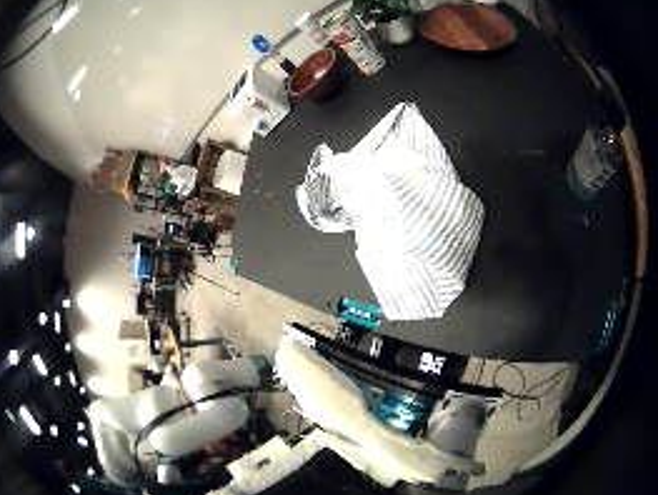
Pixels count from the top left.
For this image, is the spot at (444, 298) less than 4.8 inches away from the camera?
no
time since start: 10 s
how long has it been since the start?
it's been 10 seconds since the start.
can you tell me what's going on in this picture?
a wide fisheye view of a dark table with a crumpled striped cloth on it, a bowl, a plate and a plant at the far edge, and robot parts in the foreground.
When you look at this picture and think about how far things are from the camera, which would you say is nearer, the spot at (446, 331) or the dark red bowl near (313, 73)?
spot at (446, 331)
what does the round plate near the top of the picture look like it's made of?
wood
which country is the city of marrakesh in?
morocco
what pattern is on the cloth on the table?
thin dark stripes
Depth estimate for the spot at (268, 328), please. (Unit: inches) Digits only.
71.3
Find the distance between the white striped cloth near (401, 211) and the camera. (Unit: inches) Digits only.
9.4
